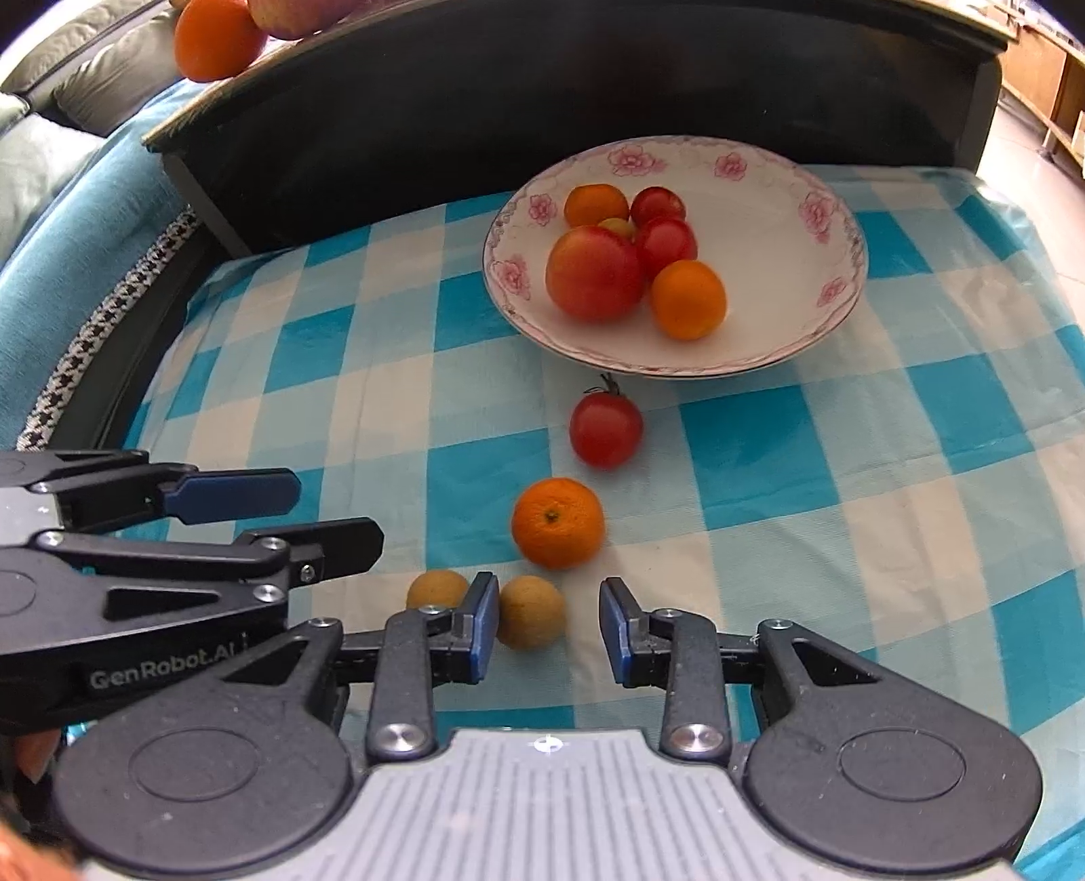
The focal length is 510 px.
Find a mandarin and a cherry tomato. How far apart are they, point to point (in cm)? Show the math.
Mandarin: pixel (558, 522), depth: about 16.6 cm
Cherry tomato: pixel (605, 429), depth: about 18.1 cm
Gap across the image: about 3.6 cm
Depth gap = 18.1 - 16.6 = 1.5 cm
Total distance = sqrt(gap across the image^2 + depth gap^2) = sqrt(3.6^2 + 1.5^2) = 3.9 cm
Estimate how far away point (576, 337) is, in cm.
20.6
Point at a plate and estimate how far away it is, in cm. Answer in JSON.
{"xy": [837, 281], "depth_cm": 18.0}
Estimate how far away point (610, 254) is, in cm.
18.8
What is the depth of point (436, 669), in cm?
9.3
